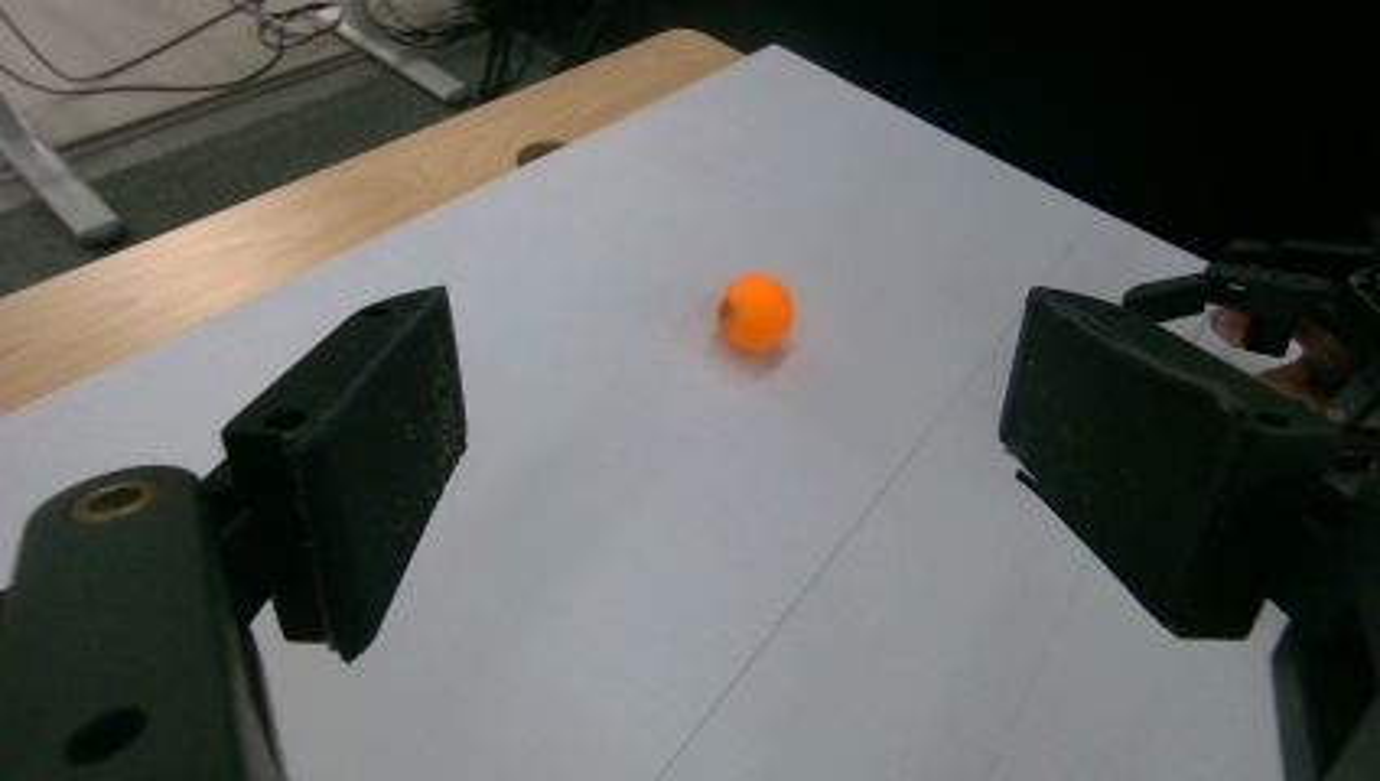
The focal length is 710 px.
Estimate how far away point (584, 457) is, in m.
0.323
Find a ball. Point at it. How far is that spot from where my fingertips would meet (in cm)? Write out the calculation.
Where the fingertips would meet: at (720, 360), depth ≈ 10.8 cm
Ball: at (756, 310), depth ≈ 35.4 cm
Forward = object depth − fingertip depth = 35.4 − 10.8 = 24.6 cm
Right of the fingertips ≈ 2.9 cm
Down from the fingertips ≈ -3.6 cm
Total distance = √(forward² + right² + down²) = √(24.6² + 2.9² + (-3.6)²) = 25.0 cm
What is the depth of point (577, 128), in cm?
53.5
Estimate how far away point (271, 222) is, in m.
0.425
